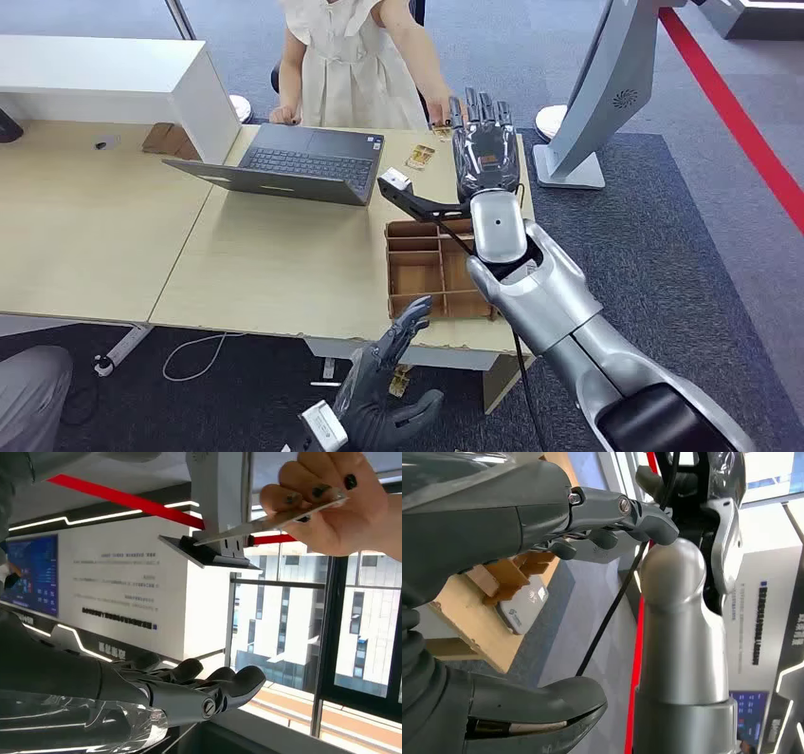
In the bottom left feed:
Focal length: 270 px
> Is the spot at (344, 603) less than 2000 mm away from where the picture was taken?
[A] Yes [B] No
B
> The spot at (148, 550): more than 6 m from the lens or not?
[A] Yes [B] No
B
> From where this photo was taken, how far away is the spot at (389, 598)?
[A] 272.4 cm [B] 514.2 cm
A
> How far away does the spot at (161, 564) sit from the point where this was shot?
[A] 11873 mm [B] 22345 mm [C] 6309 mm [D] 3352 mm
D
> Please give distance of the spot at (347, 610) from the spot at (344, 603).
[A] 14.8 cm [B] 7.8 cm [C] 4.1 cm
B
